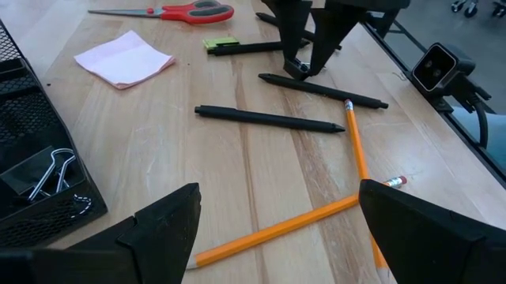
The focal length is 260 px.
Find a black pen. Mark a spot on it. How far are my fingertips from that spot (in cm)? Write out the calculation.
Where the fingertips would meet: pixel (278, 189), depth ≈ 11.0 cm
Black pen: pixel (220, 113), depth ≈ 23.6 cm
Ahead = object depth − fingertip depth = 23.6 − 11.0 = 12.6 cm
Right of the fingertips ≈ -4.2 cm
Down from the fingertips ≈ -4.8 cm
Straight-line distance = √(ahead² + right² + down²) = √(12.6² + (-4.2)² + (-4.8)²) = 14.1 cm
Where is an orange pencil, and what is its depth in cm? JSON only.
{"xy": [217, 253], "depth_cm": 15.7}
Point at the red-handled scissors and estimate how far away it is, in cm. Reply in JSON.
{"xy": [204, 11], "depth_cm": 36.3}
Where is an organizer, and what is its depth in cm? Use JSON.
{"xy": [39, 220], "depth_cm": 13.8}
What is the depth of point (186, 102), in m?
0.249
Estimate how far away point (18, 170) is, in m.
0.168
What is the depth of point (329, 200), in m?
0.195
